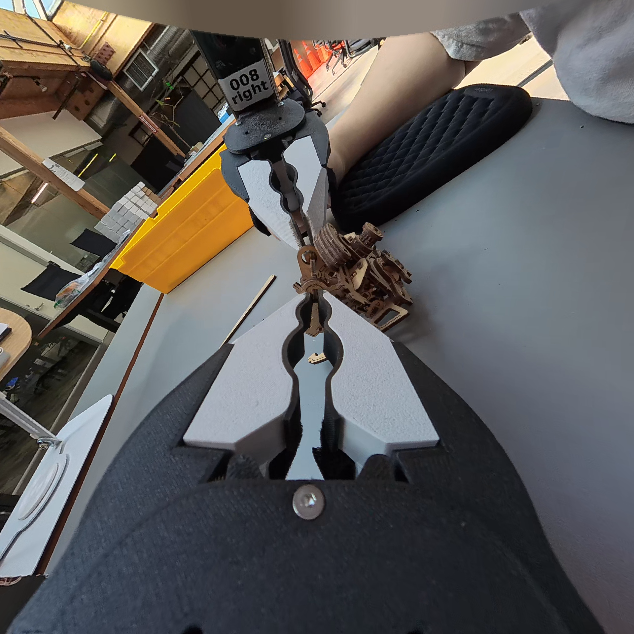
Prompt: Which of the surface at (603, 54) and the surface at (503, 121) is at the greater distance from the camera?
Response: The surface at (503, 121)

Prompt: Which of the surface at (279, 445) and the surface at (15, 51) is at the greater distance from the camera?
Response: The surface at (15, 51)

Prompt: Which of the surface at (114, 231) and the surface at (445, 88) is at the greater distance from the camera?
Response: The surface at (114, 231)

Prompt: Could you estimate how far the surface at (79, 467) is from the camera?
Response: 12.7 inches

